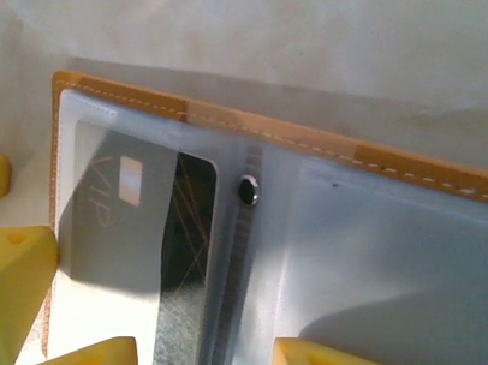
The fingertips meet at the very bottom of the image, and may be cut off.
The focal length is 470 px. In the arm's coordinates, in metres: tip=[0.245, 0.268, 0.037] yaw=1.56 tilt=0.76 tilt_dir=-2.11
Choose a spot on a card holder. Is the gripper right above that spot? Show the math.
Card holder: pixel (439, 282)
Where the gripper would land: (257, 330)
Error right in the picture: about 0.038 m
Error up in the picture: about 0.018 m
Picture right, in the arm's axes = (cos(yaw), sin(yaw)) = (cos(1.56), sin(1.56)) = (0.011, 1.000)
Picture up, in the arm's axes = (-sin(yaw), cos(yaw)) = (-1.000, 0.011)
Move = error right * picture right + error up * picture up = 0.038 * (0.011, 1.000) + 0.018 * (-1.000, 0.011) = (-0.018, 0.038) m
Goal = tip + move = (0.245, 0.268) + (-0.018, 0.038) = (0.227, 0.306) m
Distance to move = sqrt((-0.018)^2 + 0.038^2) = 0.042 m
Lined up (within 0.02 m)? 0.042 >= 0.02, so no
